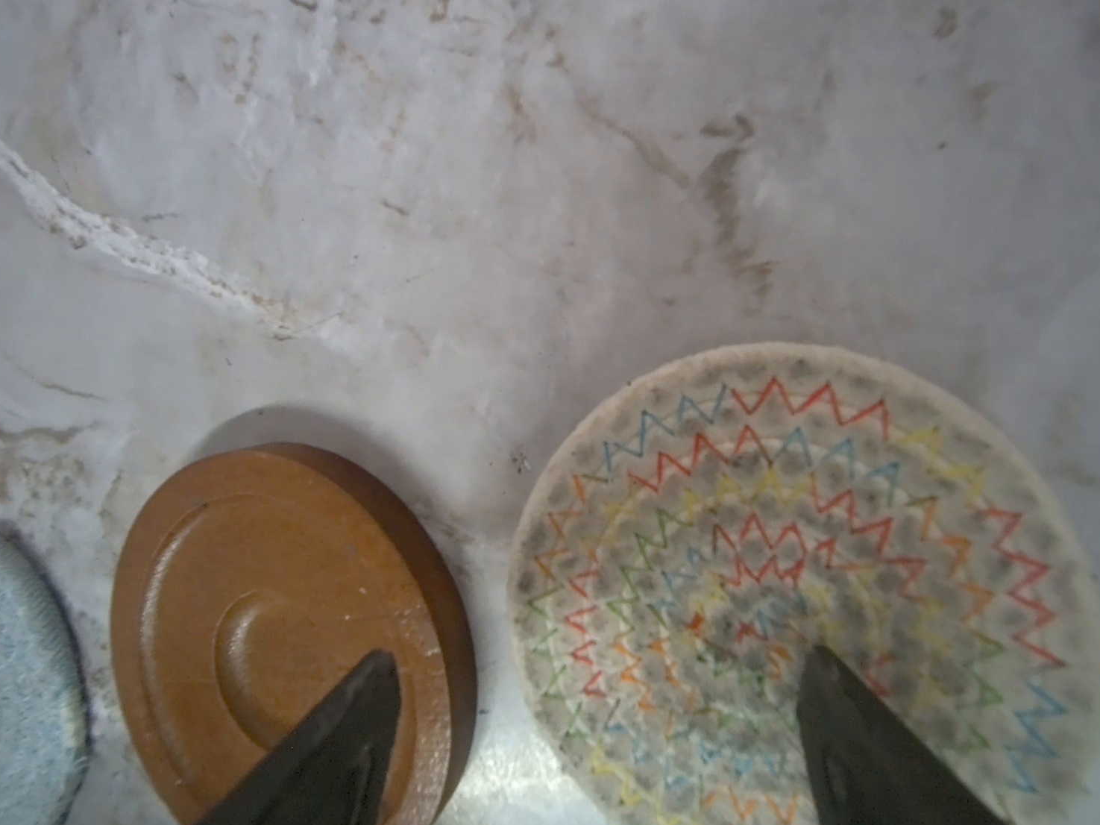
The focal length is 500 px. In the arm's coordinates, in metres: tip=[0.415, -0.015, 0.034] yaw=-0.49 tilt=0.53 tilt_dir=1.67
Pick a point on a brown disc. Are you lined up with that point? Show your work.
Brown disc: at (278, 569)
Where the gripper would land: (611, 642)
Gap right in the picture ~ -0.084 m
Gap up in the picture ~ 0.007 m
Picture right, in the arm's axes = (cos(yaw), sin(yaw)) = (cos(-0.49), sin(-0.49)) = (0.882, -0.471)
Picture up, in the arm's axes = (-sin(yaw), cos(yaw)) = (0.471, 0.882)
Move = gap right * picture right + gap up * picture up = -0.084 * (0.882, -0.471) + 0.007 * (0.471, 0.882) = (-0.071, 0.046) m
Goal = tip + move = (0.415, -0.015) + (-0.071, 0.046) = (0.344, 0.031) m
Distance to move = sqrt((-0.071)**2 + 0.046**2) = 0.085 m
Lined up (within 0.02 m)? 0.085 >= 0.02, so no
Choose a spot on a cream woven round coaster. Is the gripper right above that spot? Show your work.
Cream woven round coaster: at (781, 500)
Where the gripper would land: (611, 642)
Gap right in the picture ~ 0.034 m
Gap up in the picture ~ 0.030 m
Picture right, in the arm's axes = (cos(yaw), sin(yaw)) = (cos(-0.49), sin(-0.49)) = (0.882, -0.471)
Picture up, in the arm's axes = (-sin(yaw), cos(yaw)) = (0.471, 0.882)
Move = gap right * picture right + gap up * picture up = 0.034 * (0.882, -0.471) + 0.030 * (0.471, 0.882) = (0.044, 0.010) m
Goal = tip + move = (0.415, -0.015) + (0.044, 0.010) = (0.459, -0.005) m
Distance to move = sqrt(0.044**2 + 0.010**2) = 0.045 m
Lined up (within 0.02 m)? 0.045 >= 0.02, so no
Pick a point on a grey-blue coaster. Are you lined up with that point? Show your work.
Grey-blue coaster: at (15, 761)
Where the gripper would land: (611, 642)
Gap right in the picture ~ -0.202 m
Gap up in the picture ~ -0.066 m
Picture right, in the arm's axes = (cos(yaw), sin(yaw)) = (cos(-0.49), sin(-0.49)) = (0.882, -0.471)
Picture up, in the arm's axes = (-sin(yaw), cos(yaw)) = (0.471, 0.882)
Move = gap right * picture right + gap up * picture up = -0.202 * (0.882, -0.471) + (-0.066) * (0.471, 0.882) = (-0.209, 0.037) m
Goal = tip + move = (0.415, -0.015) + (-0.209, 0.037) = (0.206, 0.022) m
Distance to move = sqrt((-0.209)**2 + 0.037**2) = 0.212 m
Lined up (within 0.02 m)? 0.212 >= 0.02, so no
